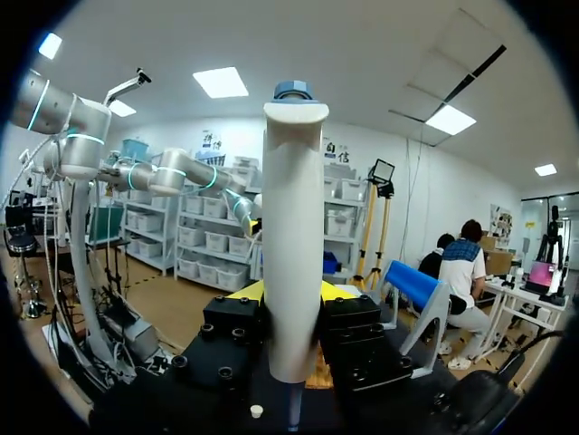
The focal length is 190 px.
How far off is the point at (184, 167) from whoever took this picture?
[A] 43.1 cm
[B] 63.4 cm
B
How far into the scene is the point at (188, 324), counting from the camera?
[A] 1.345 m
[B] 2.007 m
A
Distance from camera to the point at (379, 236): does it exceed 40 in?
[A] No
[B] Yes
B
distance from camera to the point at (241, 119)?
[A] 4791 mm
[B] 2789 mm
B
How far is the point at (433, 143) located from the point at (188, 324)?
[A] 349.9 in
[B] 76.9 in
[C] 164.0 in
C
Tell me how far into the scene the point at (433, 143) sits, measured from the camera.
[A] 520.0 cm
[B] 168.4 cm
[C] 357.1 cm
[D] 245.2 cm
D
